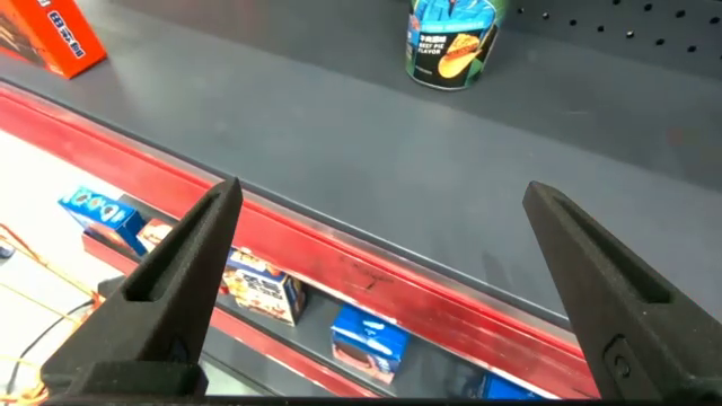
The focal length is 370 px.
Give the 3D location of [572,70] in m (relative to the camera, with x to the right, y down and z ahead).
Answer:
(0.214, -0.134, 0.370)

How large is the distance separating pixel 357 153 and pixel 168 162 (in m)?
0.139

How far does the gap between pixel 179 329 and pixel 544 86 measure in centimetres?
37.1

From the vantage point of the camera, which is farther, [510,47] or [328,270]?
[510,47]

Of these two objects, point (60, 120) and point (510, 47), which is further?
point (510, 47)

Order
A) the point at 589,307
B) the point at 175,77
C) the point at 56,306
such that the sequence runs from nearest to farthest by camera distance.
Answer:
the point at 589,307 < the point at 175,77 < the point at 56,306

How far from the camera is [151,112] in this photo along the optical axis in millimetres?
298

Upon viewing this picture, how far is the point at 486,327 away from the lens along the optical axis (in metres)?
0.231

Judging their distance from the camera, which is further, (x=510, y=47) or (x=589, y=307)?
(x=510, y=47)

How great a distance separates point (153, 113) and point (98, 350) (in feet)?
0.916

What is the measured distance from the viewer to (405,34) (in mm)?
385

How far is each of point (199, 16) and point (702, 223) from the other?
487 millimetres

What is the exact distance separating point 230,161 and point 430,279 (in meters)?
0.165

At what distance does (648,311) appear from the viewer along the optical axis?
2.94 inches

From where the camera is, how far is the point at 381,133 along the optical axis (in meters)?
0.298

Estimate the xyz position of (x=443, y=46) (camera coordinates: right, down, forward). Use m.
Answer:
(0.067, -0.126, 0.297)

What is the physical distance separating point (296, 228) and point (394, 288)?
3.08 inches

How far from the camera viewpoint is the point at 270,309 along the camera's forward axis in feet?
1.763

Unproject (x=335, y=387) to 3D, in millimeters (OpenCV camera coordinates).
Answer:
(-37, 276, 551)

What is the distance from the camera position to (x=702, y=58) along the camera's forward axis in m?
0.343

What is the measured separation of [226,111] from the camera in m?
0.303

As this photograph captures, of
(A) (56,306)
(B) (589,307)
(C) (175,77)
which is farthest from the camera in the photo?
(A) (56,306)

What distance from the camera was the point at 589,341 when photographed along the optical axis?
9.1cm
